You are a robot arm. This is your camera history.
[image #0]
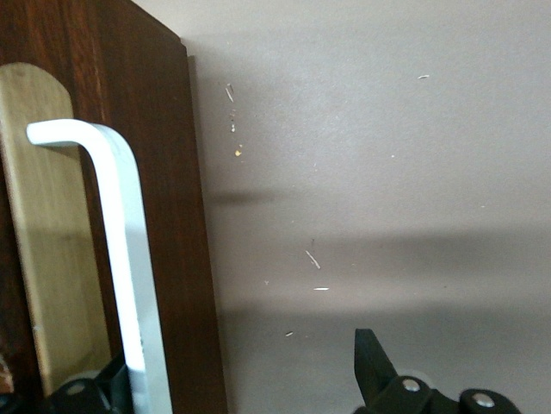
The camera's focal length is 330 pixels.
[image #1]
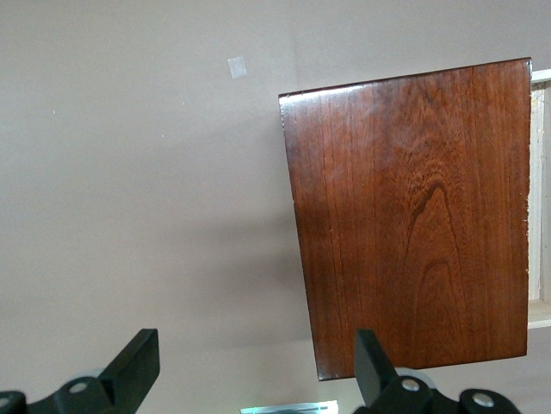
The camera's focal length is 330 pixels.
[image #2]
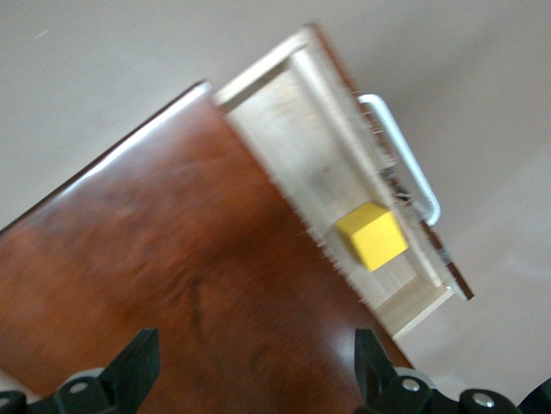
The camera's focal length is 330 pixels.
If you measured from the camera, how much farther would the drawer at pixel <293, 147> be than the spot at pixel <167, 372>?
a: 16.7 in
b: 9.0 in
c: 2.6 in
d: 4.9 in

c

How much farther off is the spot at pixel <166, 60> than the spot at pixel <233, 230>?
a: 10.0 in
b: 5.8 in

b

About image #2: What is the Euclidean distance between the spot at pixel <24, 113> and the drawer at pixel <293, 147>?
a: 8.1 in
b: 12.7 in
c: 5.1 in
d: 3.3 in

b

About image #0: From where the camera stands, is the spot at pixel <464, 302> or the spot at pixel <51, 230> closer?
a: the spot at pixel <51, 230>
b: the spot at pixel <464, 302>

a

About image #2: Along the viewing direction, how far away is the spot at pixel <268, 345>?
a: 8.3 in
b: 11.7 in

b

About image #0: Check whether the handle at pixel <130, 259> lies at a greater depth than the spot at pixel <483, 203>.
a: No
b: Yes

a

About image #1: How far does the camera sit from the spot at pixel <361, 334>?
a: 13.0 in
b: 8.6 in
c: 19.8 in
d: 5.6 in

d

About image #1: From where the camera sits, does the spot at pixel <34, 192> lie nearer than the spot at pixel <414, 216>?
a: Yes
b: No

b

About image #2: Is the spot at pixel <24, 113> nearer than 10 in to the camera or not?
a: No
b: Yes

a

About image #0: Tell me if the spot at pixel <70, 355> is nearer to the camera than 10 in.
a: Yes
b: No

a

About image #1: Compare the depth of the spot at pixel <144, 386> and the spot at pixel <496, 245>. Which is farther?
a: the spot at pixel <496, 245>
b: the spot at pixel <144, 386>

a

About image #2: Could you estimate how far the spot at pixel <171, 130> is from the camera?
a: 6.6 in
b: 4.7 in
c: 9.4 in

c

